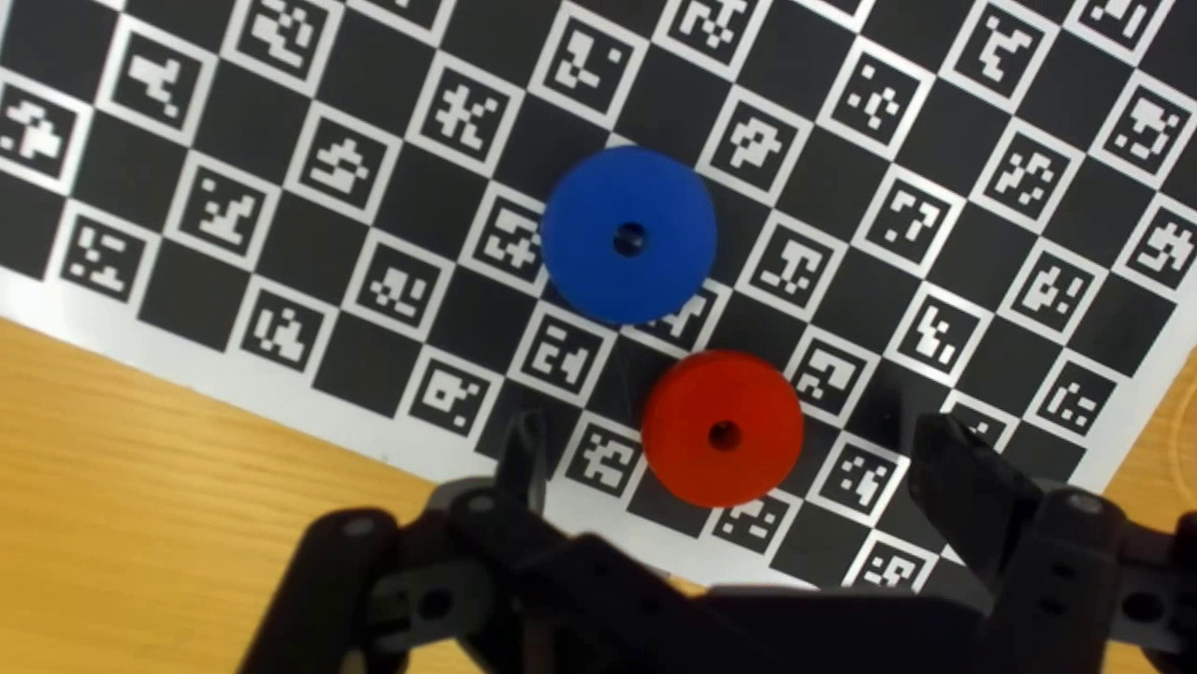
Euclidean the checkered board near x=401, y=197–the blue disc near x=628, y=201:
0.050 m
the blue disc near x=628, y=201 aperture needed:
0.037 m
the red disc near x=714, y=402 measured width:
0.036 m
